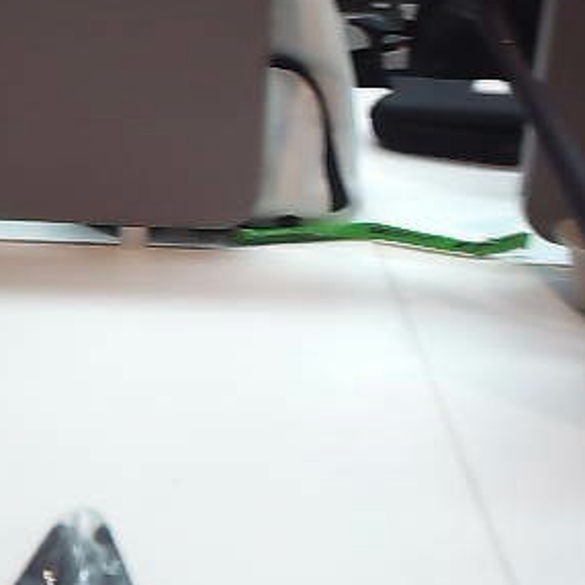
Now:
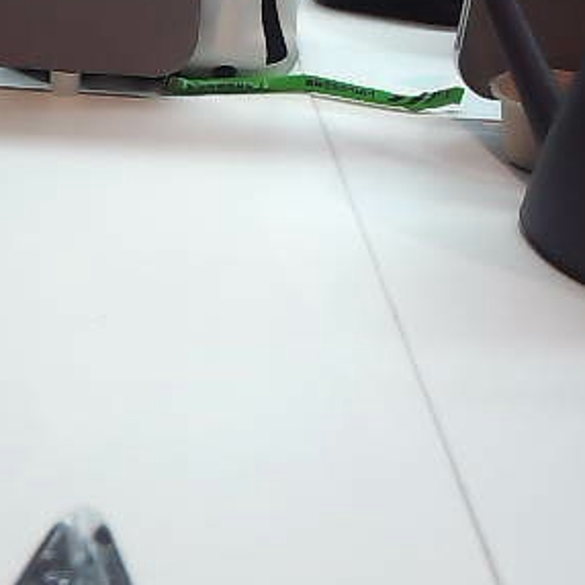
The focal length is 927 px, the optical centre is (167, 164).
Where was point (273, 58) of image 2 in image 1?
[336, 206]
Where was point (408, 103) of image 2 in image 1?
[474, 249]
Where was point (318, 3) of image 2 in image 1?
[380, 146]
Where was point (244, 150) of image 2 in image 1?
[310, 301]
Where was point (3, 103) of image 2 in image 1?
[74, 258]
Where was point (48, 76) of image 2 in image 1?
[116, 231]
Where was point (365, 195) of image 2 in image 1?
[433, 347]
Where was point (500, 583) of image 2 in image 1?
out of view
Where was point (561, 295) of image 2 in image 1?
out of view
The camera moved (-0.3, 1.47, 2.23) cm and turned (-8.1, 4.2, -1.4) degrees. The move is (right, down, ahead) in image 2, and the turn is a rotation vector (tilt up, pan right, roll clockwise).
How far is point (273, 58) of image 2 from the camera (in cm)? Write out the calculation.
Same point in image 1: (336, 206)
Lens distortion: small
With the camera's turn undone = (336, 206) rotated by (8.1, -4.2, 1.4) degrees = (267, 78)
Parallax in y = 78 - 58 = 20 px
Pixels from centre = 78 - 164 = -86 px
Depth = (focal length * move down - pixels from centre * move ahead) / parallax = (927 * 1.47 - (-86) * 2.23) / 20 = (1362.69 - (-191.78)) / 20 = 1554.47 / 20 = 77.7 cm
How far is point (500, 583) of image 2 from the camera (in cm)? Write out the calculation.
Same point in image 1: out of view, so can't triangulate
Estimated depth ~ 31.5 cm
